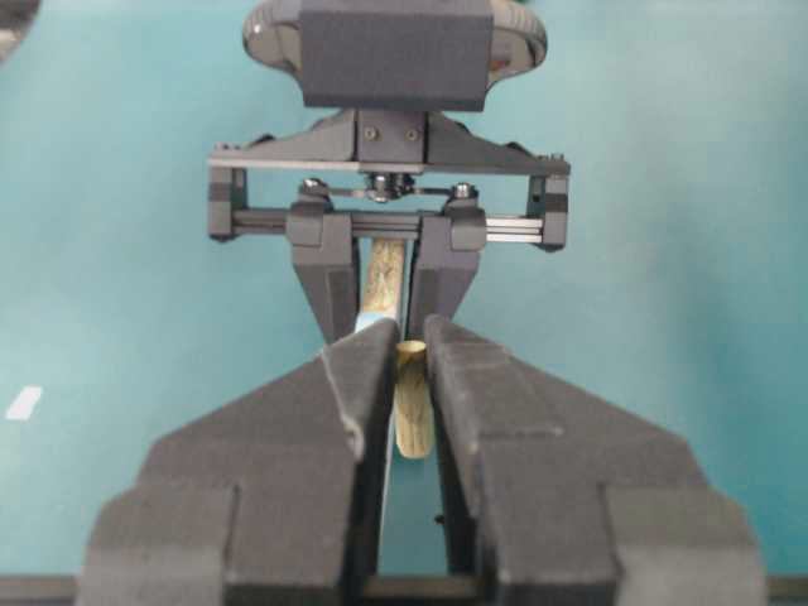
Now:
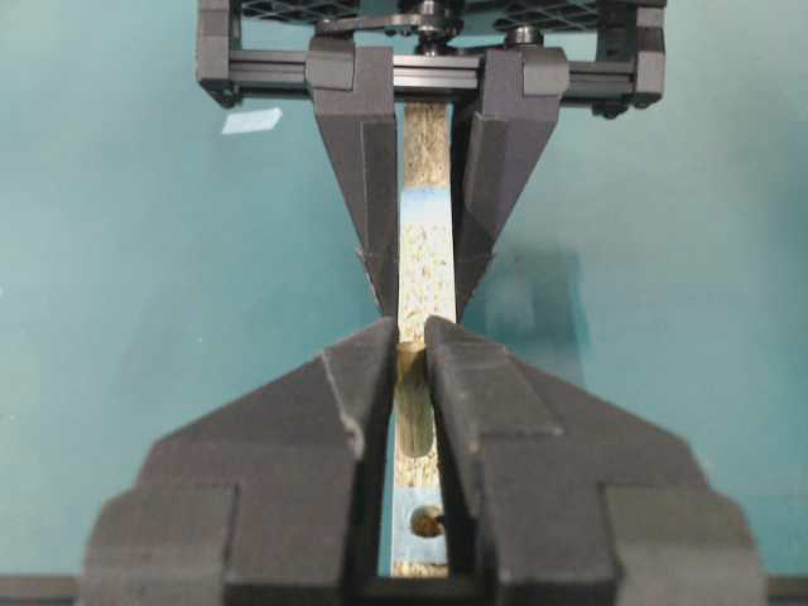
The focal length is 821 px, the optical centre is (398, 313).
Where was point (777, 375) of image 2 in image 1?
hidden
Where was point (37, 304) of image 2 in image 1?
[59, 408]
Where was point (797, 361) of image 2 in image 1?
hidden
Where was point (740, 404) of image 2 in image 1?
hidden
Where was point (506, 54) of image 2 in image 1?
[438, 220]
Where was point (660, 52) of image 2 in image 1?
[564, 212]
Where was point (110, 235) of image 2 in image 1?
[116, 340]
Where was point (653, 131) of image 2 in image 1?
[573, 239]
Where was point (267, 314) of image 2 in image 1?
hidden
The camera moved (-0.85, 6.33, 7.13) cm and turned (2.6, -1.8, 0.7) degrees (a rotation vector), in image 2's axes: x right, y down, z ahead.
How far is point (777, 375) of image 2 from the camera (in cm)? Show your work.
Same point in image 1: hidden, so can't triangulate
Estimated depth ≈ 27.7 cm
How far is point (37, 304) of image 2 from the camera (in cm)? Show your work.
Same point in image 1: (59, 408)
Lens distortion: small
Without the rotation = (59, 408) rotated by (-2.6, 1.8, -0.7) degrees = (88, 449)
Disparity in y = 449 − 304 = 145 px
Pixels from centre = 449 − 313 = 136 px
Depth = (focal length × move down − pixels from centre × move ahead) / disparity = (821 × 6.33 − 136 × 7.13) / 145 = (5196.93 − 969.68) / 145 = 4227.25 / 145 = 29.2 cm
